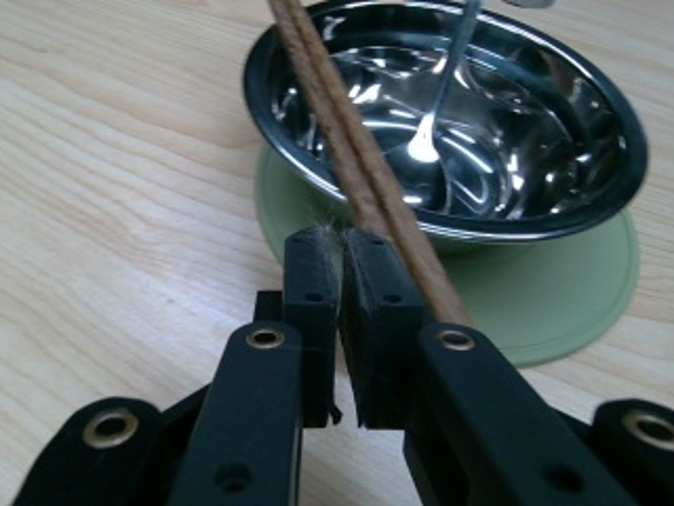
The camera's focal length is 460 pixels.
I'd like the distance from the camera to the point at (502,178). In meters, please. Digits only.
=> 0.199
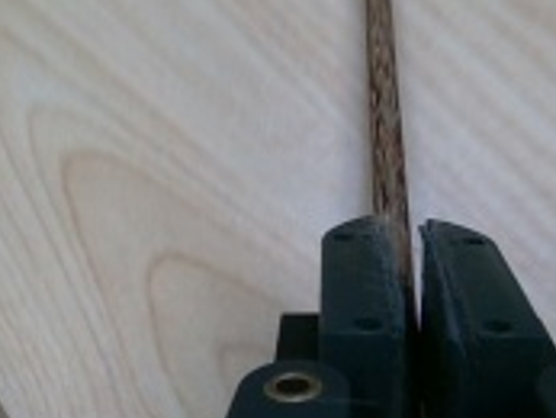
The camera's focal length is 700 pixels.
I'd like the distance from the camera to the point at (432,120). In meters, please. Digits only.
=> 0.144
